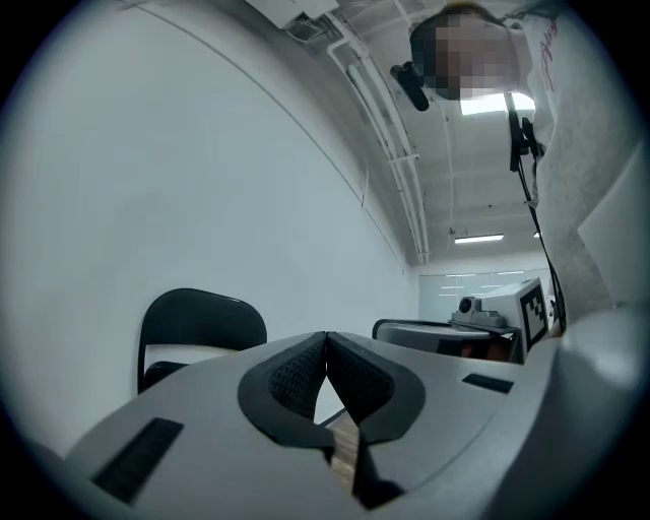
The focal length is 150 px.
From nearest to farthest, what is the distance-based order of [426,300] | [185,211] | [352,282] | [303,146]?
[185,211] < [303,146] < [352,282] < [426,300]

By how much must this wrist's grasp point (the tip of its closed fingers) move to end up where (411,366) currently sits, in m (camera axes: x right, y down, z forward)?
(0.033, -0.003, -0.052)

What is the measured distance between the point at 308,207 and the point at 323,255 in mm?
302

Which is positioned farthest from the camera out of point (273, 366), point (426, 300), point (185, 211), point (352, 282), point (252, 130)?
point (426, 300)

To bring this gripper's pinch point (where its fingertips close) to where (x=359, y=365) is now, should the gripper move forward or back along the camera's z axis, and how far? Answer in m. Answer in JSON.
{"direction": "back", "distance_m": 0.039}

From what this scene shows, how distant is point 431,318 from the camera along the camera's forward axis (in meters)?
3.311

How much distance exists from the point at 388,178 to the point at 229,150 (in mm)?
2278

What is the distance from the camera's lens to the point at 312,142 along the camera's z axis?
91.0cm

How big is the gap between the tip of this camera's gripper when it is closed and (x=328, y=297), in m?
0.869

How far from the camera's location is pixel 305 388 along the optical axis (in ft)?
0.247

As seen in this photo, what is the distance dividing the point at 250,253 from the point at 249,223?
0.121 metres

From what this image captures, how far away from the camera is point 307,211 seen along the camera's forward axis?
850mm

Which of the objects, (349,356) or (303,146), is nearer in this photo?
(349,356)

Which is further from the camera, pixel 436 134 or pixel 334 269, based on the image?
pixel 436 134

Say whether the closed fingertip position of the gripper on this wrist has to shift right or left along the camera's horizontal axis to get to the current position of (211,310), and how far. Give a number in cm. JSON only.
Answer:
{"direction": "left", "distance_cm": 39.2}

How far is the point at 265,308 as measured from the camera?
2.012ft

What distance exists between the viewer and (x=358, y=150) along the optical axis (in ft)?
5.026

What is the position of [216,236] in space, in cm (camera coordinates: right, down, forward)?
(-38.5, -8.2, 47.7)

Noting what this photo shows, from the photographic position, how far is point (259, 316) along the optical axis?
57.8 cm

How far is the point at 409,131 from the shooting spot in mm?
1702

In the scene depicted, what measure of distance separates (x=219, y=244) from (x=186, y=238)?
11.7cm

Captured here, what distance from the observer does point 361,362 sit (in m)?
0.070

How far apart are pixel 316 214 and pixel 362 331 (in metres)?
1.081

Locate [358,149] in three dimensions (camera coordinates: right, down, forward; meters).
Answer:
(0.381, -1.269, 1.535)

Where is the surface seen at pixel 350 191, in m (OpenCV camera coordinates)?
(0.231, -0.608, 1.295)

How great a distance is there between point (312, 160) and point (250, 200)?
0.561 meters

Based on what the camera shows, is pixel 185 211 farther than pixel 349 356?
Yes
